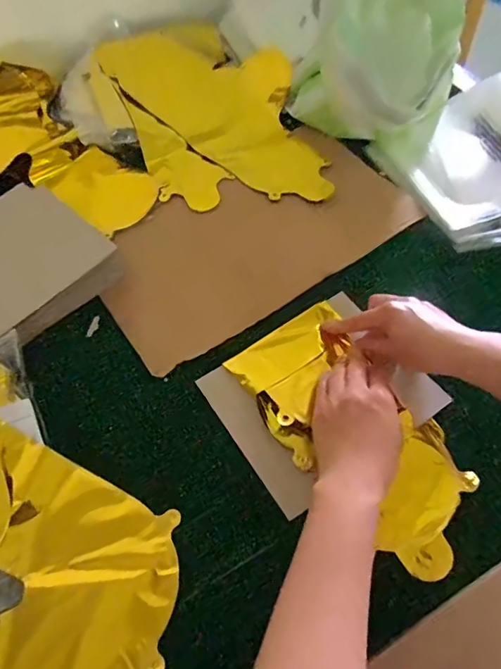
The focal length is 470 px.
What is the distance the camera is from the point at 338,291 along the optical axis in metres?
0.53

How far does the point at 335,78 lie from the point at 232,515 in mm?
504

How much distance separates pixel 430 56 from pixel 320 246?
0.31 meters

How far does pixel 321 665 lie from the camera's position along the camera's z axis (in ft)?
0.93

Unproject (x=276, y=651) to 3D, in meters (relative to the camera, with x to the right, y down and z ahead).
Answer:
(0.016, 0.191, 0.283)

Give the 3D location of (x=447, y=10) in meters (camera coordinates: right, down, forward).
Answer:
(0.265, -0.437, 0.633)

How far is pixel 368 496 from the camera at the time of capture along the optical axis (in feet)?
1.14

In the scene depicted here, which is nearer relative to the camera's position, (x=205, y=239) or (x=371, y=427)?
(x=371, y=427)

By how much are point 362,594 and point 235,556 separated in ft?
0.39

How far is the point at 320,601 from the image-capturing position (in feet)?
1.00

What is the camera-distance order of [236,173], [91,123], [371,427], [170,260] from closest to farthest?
[371,427] < [170,260] < [236,173] < [91,123]

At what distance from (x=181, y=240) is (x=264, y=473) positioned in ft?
0.99

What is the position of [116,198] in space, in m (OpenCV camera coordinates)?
(-0.178, -0.181, 0.623)

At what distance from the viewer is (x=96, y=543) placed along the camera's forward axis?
40.4 centimetres

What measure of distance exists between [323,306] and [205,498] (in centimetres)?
23.2

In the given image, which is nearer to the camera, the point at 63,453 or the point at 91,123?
the point at 63,453

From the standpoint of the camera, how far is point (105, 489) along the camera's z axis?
1.404ft

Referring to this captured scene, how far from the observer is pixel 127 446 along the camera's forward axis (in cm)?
44.8

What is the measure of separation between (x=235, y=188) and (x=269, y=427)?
0.33 metres

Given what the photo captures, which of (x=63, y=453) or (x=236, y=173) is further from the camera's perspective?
(x=236, y=173)

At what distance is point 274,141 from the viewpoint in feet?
2.15

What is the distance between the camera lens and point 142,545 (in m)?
0.40

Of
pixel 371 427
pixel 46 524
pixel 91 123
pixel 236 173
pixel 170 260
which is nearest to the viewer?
pixel 371 427
